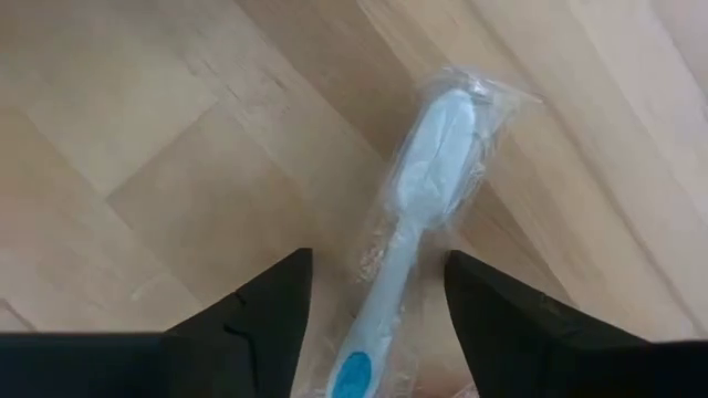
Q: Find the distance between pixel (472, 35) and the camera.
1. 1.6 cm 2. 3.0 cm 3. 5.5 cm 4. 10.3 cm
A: 4.
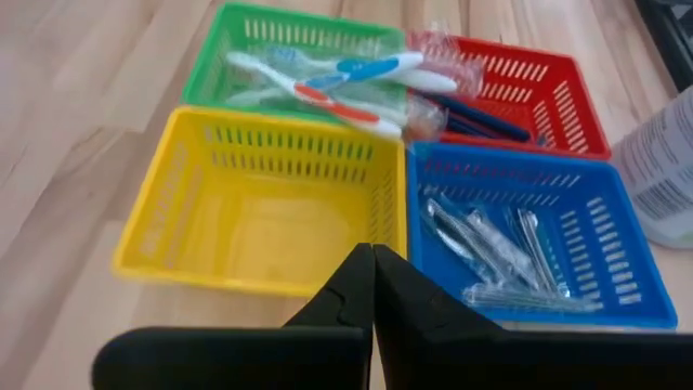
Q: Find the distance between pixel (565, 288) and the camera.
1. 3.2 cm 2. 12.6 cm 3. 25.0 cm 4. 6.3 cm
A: 3.
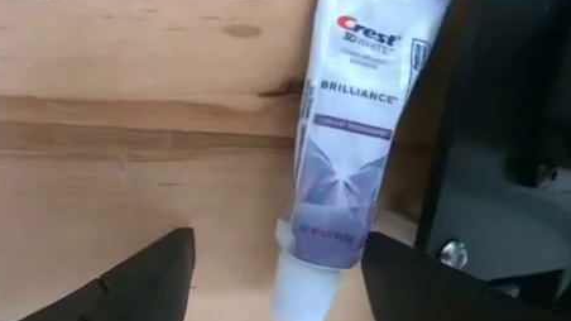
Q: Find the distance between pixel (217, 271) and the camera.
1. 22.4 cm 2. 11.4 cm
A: 2.
